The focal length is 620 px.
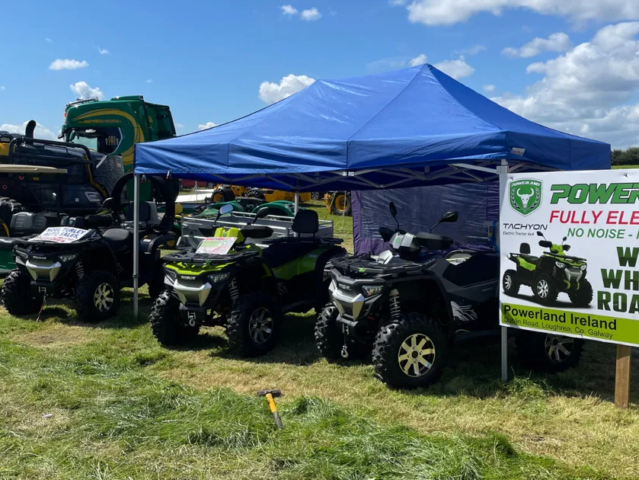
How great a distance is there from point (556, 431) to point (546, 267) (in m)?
1.25

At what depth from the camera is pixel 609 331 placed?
4.37 metres

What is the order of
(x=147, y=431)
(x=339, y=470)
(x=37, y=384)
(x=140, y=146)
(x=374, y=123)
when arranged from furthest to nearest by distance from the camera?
(x=140, y=146)
(x=374, y=123)
(x=37, y=384)
(x=147, y=431)
(x=339, y=470)

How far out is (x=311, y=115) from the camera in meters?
6.74

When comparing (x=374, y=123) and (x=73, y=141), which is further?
(x=73, y=141)

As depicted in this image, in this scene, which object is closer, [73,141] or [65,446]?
[65,446]

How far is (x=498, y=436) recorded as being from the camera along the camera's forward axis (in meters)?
3.72

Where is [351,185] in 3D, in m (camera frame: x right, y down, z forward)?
(0.47, -0.80, 9.13)

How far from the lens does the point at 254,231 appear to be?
6.32 m

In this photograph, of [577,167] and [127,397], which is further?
[577,167]

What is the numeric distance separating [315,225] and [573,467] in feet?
13.4

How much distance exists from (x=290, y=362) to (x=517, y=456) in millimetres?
2649

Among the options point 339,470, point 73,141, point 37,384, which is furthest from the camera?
point 73,141

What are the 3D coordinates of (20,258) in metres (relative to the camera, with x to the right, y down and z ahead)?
(-3.55, 0.22, 7.41)

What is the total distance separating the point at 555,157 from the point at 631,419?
2.67 metres

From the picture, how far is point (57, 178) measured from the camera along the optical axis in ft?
33.2

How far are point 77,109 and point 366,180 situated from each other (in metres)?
11.1

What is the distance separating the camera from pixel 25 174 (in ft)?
31.2

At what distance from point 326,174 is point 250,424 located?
190 inches

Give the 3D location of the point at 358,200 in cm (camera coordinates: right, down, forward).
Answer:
(70, -70, 1113)

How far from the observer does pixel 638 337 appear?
4223 millimetres

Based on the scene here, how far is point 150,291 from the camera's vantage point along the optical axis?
28.2 ft

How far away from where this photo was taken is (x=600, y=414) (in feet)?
14.0
